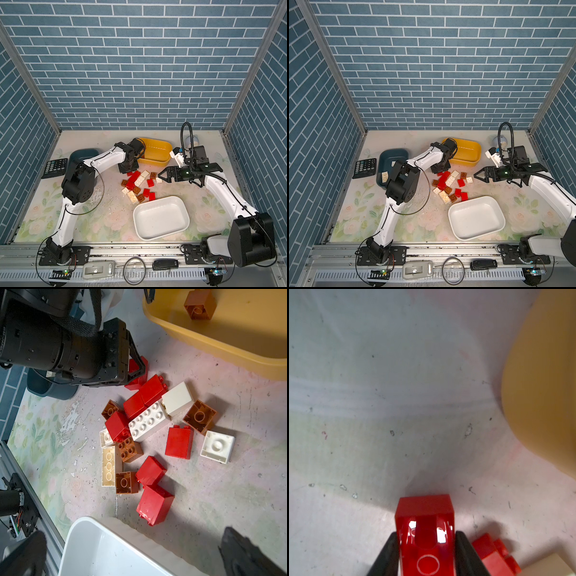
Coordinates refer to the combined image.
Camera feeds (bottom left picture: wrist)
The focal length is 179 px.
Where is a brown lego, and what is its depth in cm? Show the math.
Position in the image: (200, 303)
Endpoints: (184, 306), (216, 302)
Size in the image = √((216 - 184)² + (306 - 302)²) = 32 px
True size ≈ 4.4 cm
Distance from the camera = focal length · true size / size in the image = 179 · 4.4 / 32 = 24.6 cm
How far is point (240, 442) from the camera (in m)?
0.219
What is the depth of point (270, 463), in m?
0.198
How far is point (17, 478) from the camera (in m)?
0.547
